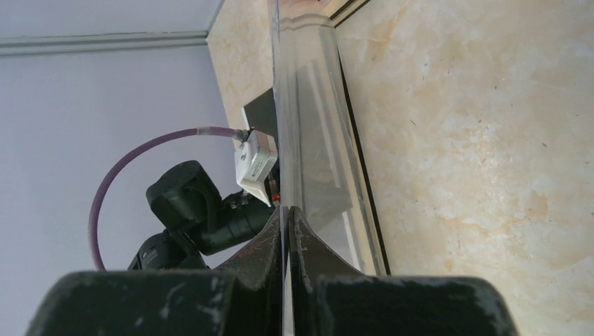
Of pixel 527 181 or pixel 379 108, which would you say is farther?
pixel 379 108

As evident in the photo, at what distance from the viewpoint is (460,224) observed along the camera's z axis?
28.7cm

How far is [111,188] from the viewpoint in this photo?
72.3cm

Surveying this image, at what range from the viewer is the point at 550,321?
240 mm

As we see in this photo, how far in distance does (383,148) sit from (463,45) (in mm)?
136

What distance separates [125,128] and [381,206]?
2.162ft

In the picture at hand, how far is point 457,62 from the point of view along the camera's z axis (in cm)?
25.2

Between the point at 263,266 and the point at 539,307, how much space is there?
279 millimetres

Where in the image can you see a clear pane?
[308,126]

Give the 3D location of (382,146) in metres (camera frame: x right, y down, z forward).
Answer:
(0.099, -0.027, 0.350)

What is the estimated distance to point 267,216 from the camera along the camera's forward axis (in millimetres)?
348

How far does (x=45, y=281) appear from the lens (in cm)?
65.5

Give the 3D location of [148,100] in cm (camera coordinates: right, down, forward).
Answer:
(-38.0, -17.8, 77.1)

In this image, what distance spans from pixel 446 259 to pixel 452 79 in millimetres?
179

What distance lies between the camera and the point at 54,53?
0.681 meters

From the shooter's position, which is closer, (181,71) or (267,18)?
(267,18)

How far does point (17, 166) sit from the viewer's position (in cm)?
64.2

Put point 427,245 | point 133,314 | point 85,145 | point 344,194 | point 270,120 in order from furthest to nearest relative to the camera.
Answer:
point 85,145, point 270,120, point 344,194, point 427,245, point 133,314
